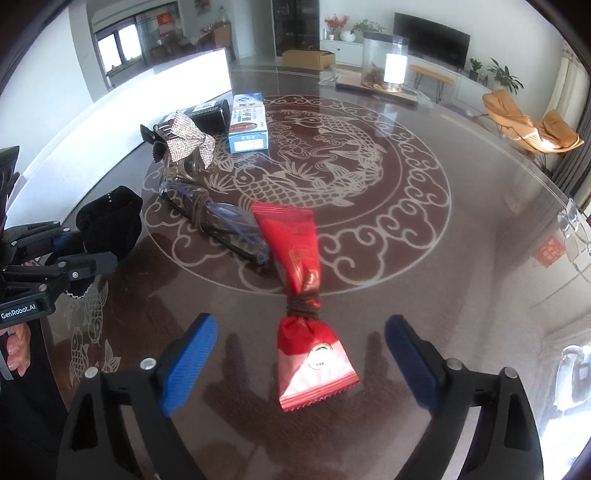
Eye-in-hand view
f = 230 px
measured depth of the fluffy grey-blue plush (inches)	Not visible
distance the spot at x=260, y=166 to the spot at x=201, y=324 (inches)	6
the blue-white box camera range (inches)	8
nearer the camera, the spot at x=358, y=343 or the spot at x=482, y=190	spot at x=358, y=343
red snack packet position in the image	x=301, y=266
